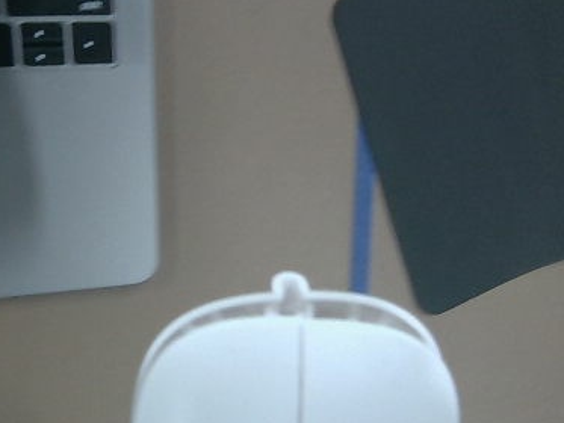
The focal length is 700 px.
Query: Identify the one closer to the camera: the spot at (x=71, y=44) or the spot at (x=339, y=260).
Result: The spot at (x=71, y=44), it seems.
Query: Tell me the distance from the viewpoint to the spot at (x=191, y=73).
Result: It's about 0.300 metres away.
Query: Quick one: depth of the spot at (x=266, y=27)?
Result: Somewhere near 0.305 metres.
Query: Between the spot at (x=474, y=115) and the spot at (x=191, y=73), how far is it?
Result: Around 0.136 metres, point to point.
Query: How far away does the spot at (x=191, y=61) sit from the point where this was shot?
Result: 0.299 metres or so.
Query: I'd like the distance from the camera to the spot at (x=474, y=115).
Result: Roughly 0.338 metres from the viewpoint.
